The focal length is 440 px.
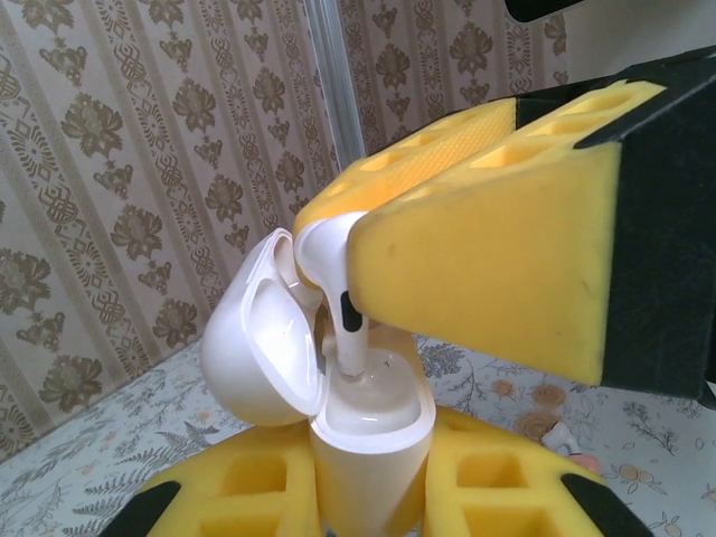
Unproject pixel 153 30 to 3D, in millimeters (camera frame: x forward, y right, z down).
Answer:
(555, -268, -307)

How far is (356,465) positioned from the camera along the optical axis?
67mm

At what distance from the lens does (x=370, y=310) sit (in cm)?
6.7

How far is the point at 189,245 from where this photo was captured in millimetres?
621

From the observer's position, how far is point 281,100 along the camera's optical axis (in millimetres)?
729

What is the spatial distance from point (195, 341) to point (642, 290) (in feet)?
2.127

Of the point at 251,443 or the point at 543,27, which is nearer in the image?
the point at 251,443

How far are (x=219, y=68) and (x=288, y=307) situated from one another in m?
0.660

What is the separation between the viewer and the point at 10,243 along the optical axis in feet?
1.508

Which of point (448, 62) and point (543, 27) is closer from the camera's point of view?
point (543, 27)

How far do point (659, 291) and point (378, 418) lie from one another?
4.7 cm

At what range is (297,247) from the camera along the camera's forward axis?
0.263ft

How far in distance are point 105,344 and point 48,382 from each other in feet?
0.231

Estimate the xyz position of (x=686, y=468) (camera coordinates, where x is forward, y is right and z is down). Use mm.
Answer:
(291, 219, 134)

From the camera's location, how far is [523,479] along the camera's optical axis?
0.216 ft

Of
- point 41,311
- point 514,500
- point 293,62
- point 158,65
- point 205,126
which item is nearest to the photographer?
point 514,500

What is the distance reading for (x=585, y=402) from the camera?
0.362 m

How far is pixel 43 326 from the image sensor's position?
489 mm

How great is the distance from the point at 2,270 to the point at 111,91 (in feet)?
0.787

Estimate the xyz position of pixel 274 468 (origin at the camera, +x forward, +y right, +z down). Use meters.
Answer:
(0.073, -0.015, 0.034)

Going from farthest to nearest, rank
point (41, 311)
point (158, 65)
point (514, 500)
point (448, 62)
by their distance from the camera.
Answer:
point (448, 62) > point (158, 65) > point (41, 311) > point (514, 500)
